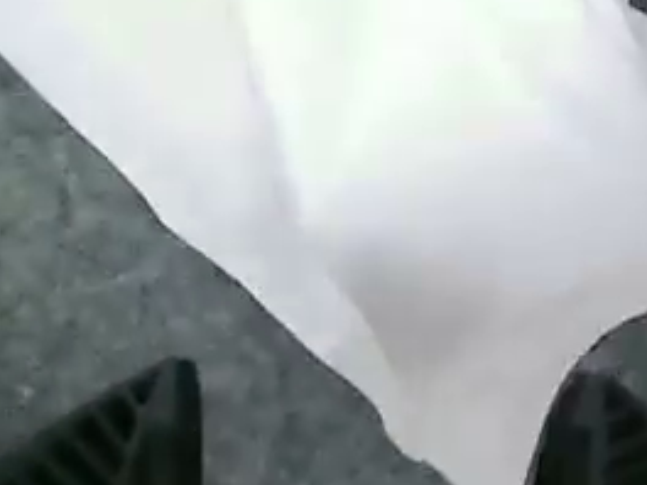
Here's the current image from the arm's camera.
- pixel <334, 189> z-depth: 21.4 cm.
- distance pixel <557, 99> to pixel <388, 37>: 3.5 cm.
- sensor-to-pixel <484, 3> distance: 20.4 cm.
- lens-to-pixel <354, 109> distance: 20.9 cm.
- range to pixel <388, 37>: 20.6 cm.
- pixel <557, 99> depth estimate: 21.1 cm.
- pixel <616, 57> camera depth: 20.8 cm.
